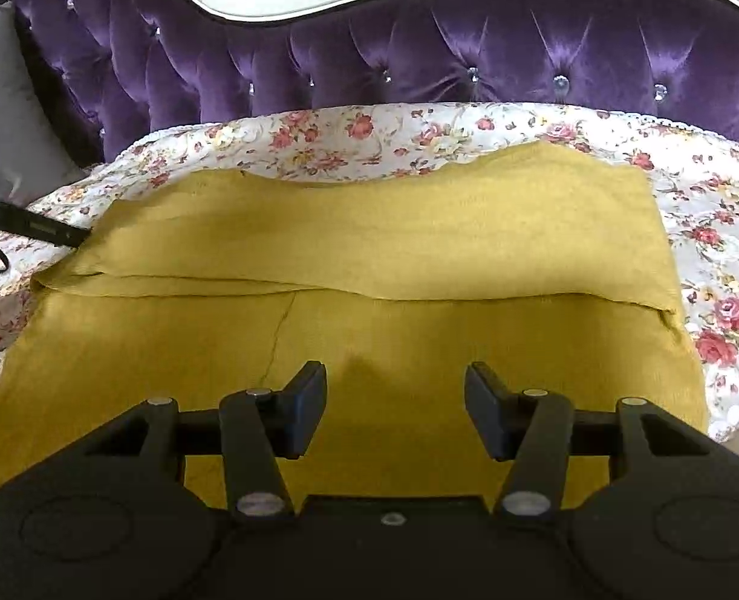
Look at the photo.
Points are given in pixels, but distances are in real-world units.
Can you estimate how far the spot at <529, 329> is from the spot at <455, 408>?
Approx. 5.0 centimetres

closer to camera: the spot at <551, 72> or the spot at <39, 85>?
The spot at <551, 72>

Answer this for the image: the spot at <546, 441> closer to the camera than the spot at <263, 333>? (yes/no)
Yes

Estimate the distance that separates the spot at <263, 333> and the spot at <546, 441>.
Approx. 16.2 centimetres

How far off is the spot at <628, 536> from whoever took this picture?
Approx. 4.6 centimetres

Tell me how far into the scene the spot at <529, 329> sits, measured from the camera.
Approx. 18.2 centimetres

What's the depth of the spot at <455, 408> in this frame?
Approx. 16.2 centimetres

